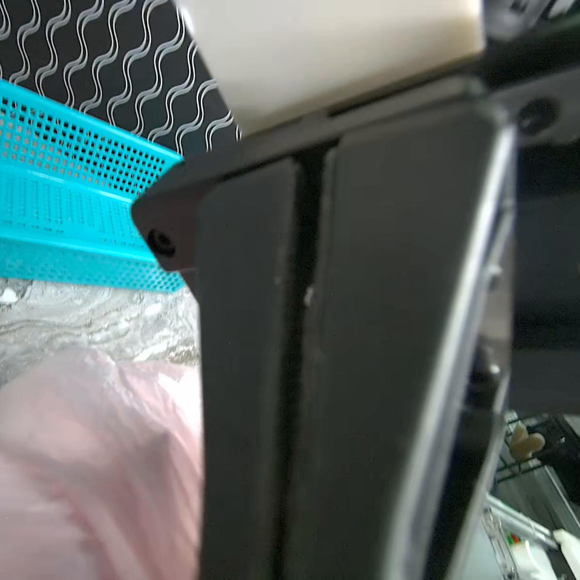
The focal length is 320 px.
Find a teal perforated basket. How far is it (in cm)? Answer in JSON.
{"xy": [25, 178], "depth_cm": 48.0}
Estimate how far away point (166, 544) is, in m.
0.132
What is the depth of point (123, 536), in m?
0.060
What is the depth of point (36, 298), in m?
0.385
